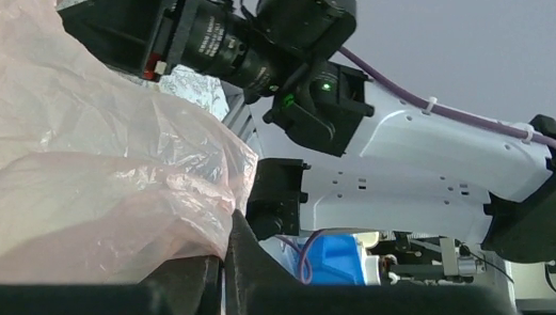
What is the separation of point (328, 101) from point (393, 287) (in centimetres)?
36.4

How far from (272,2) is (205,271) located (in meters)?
0.297

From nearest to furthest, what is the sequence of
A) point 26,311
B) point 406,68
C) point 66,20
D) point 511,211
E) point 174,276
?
point 26,311
point 174,276
point 66,20
point 511,211
point 406,68

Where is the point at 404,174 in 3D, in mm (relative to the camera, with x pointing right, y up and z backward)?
(136, -19, -516)

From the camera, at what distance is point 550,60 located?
0.721 metres

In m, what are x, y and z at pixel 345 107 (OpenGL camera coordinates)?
(0.056, 0.043, -0.400)

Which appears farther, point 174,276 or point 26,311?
point 174,276

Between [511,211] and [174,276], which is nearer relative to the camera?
[174,276]

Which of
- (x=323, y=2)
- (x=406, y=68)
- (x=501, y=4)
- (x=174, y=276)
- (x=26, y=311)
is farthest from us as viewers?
(x=406, y=68)

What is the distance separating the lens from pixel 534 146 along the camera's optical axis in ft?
1.429

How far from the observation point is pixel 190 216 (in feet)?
0.414

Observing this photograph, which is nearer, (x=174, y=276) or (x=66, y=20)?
(x=174, y=276)

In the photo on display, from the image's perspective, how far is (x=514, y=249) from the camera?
479mm

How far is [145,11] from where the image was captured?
32.4 cm

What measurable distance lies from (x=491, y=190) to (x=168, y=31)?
1.091 ft

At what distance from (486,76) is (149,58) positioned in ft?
1.942

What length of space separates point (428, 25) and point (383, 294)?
0.752 metres

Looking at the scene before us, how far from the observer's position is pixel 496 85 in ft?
2.470

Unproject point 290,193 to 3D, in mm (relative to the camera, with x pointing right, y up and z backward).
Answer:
(13, -40, -513)

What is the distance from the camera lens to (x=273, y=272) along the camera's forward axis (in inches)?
3.56

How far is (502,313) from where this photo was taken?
0.115 feet

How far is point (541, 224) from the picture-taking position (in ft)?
1.485

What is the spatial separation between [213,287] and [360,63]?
0.395 metres
